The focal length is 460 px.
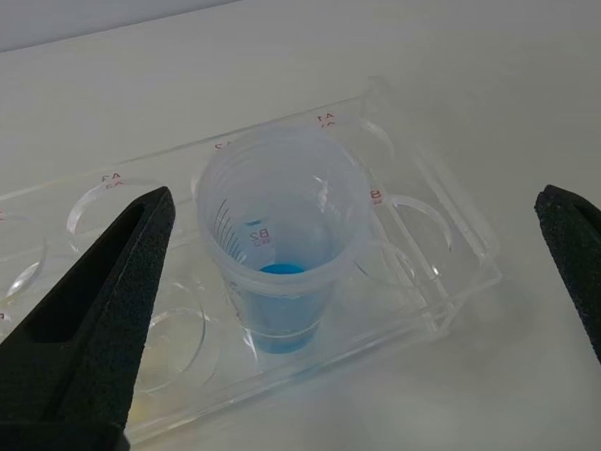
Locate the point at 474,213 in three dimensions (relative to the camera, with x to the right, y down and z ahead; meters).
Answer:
(0.087, -0.006, 0.225)

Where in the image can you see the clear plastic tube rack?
[441,247]

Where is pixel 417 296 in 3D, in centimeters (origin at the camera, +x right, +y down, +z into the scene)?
(5.2, 3.1, 20.3)

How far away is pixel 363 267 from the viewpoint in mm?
211

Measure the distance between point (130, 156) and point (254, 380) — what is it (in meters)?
0.136

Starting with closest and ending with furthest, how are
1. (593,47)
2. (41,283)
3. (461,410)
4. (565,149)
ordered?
(461,410) → (41,283) → (565,149) → (593,47)

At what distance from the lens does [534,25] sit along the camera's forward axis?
30.2cm

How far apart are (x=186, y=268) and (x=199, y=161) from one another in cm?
6.3

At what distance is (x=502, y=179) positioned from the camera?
0.236 metres

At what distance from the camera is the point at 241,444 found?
0.571 feet

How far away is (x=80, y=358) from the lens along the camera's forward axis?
0.237 feet

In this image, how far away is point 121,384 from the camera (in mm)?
89

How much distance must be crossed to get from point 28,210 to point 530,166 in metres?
0.258

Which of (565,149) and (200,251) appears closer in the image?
(200,251)

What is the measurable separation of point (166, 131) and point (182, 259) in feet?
0.266

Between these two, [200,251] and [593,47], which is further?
[593,47]

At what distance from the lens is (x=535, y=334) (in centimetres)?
19.3

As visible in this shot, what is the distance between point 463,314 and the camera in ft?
0.651
